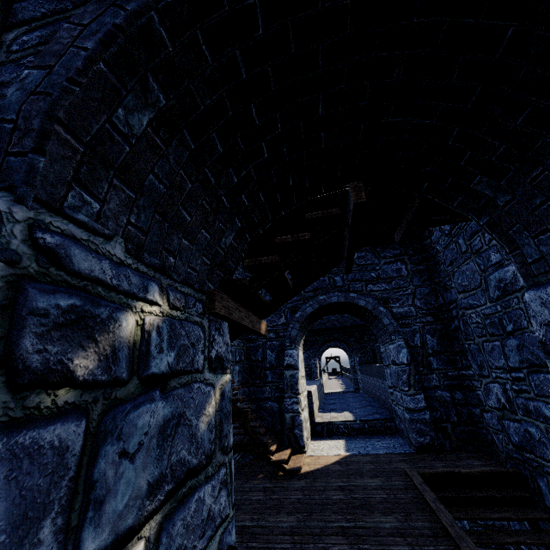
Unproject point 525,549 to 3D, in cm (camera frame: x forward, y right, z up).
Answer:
(568, 518, -567)

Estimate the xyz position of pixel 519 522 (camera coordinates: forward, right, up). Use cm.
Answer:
(576, 512, -519)

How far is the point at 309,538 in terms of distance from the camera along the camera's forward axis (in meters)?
3.83

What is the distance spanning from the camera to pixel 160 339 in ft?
5.50

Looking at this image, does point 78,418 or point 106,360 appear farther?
point 106,360

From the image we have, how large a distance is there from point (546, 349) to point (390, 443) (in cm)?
723

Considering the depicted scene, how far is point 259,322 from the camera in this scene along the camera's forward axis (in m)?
3.56

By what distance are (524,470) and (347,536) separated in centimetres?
417

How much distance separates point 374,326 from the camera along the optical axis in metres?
9.48

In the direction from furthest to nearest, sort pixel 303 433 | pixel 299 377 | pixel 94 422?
1. pixel 299 377
2. pixel 303 433
3. pixel 94 422

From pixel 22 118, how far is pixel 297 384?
8.02 m

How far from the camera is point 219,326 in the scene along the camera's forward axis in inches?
104

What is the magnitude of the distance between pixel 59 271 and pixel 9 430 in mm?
549

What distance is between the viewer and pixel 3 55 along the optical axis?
142 cm

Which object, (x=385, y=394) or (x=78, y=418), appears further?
(x=385, y=394)

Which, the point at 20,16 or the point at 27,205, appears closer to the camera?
the point at 27,205

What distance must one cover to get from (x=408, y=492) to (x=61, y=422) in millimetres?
6039

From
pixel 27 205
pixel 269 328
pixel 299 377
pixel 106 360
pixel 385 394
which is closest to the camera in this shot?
pixel 27 205

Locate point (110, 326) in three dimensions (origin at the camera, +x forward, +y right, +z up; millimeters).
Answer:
(1304, -780, -242)

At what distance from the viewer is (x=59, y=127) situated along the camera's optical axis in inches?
43.6

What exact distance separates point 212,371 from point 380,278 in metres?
7.40

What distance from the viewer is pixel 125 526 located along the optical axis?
1229 mm

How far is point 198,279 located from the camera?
230cm
